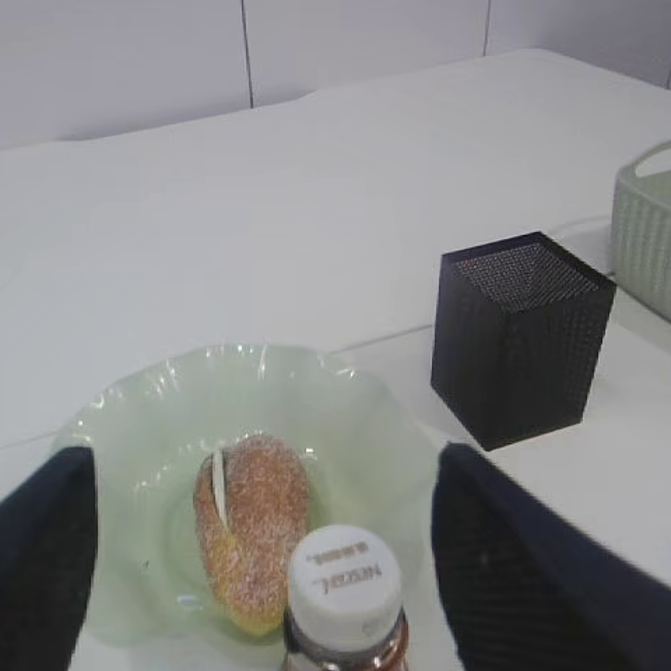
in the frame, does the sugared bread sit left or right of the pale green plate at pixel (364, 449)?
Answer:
left
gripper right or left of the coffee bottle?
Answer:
left
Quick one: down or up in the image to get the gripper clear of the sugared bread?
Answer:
up
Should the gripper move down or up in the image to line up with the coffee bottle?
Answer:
down
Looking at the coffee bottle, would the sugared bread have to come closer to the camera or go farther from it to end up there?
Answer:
closer
